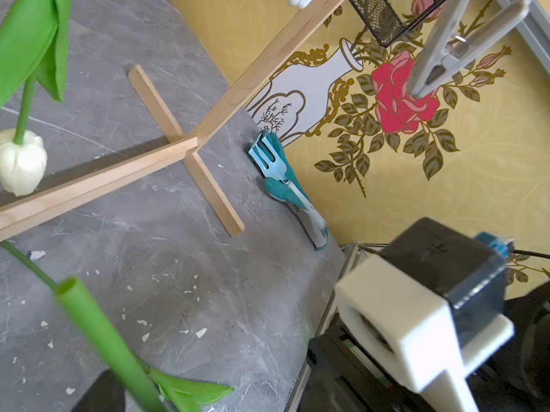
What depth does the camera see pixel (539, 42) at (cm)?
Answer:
approximately 54 centimetres
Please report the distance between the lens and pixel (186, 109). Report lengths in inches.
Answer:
approximately 21 inches
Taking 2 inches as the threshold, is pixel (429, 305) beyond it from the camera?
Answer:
yep
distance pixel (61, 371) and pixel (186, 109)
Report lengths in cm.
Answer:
approximately 40 centimetres
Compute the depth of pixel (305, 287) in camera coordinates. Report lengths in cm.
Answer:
approximately 56 centimetres
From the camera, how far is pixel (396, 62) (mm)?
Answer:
approximately 633 millimetres
